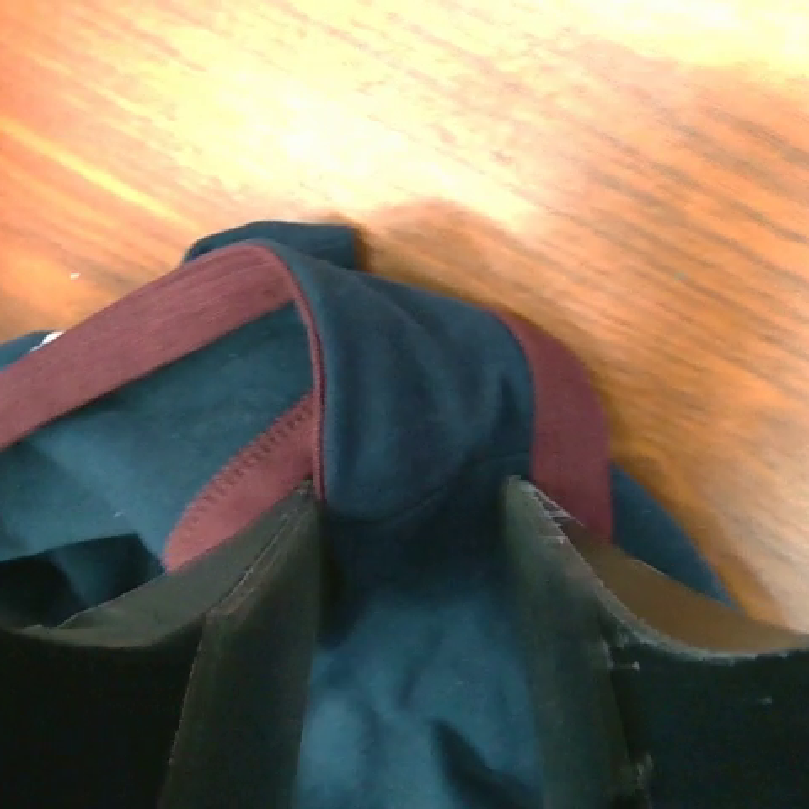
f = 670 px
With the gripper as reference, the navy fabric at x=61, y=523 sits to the left.
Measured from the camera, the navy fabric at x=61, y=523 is 15.3cm away.
